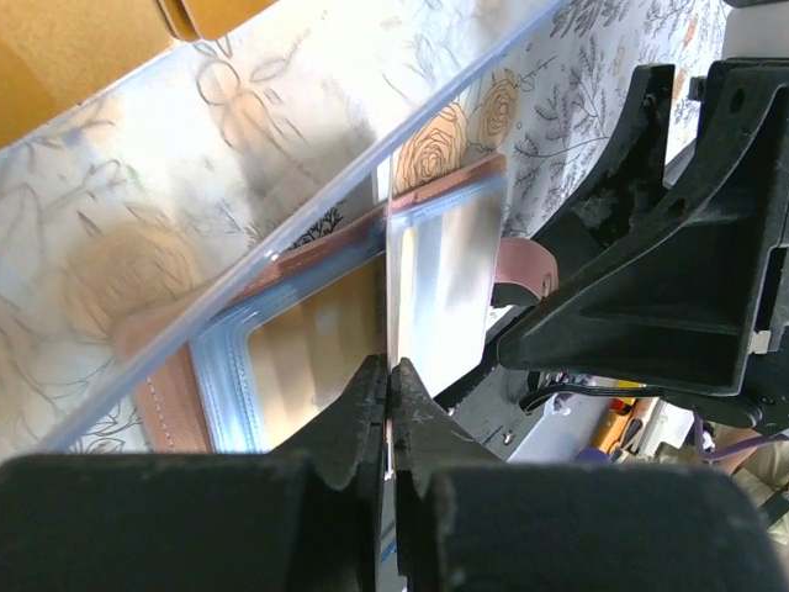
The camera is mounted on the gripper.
the wallet left-right offset: Left 1.4 in.
range to the wallet: 5.9 in.
